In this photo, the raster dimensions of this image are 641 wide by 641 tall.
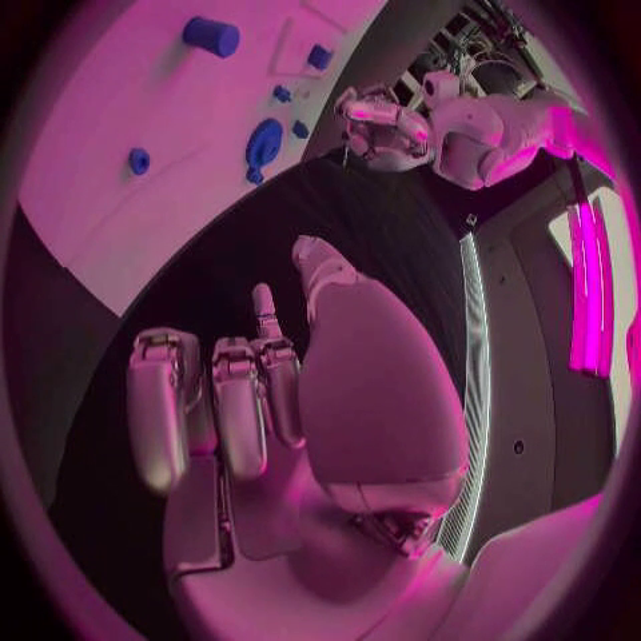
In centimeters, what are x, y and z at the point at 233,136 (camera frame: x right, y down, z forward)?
(-9.0, -15.9, 14.4)

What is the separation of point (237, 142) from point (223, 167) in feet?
0.094

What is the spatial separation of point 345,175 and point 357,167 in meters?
0.203

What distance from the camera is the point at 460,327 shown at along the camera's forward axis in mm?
1270

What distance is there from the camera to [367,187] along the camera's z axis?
1117 mm

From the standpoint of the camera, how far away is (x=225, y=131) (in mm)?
129

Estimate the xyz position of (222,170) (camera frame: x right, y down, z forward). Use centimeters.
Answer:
(-11.2, -14.3, 16.8)

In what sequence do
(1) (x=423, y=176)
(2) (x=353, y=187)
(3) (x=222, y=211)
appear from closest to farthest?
(3) (x=222, y=211)
(2) (x=353, y=187)
(1) (x=423, y=176)

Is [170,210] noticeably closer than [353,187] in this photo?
Yes

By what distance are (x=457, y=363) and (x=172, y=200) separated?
5.369 ft

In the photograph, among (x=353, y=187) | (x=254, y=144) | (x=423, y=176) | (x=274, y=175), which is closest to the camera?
(x=254, y=144)

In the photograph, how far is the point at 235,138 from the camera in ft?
0.487

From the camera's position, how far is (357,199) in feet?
3.347

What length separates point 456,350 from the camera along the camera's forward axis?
1.159 m

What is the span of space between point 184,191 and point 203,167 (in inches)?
1.09

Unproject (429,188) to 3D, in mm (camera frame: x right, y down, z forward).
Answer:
(1447, -1346, 1805)

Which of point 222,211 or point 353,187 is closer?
point 222,211

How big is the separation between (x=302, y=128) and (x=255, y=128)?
94 millimetres

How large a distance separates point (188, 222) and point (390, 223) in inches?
49.45

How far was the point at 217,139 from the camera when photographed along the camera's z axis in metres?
0.128

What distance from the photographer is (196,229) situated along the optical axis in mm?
200

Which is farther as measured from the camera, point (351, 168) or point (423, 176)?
point (423, 176)

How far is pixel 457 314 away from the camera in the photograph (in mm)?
1301
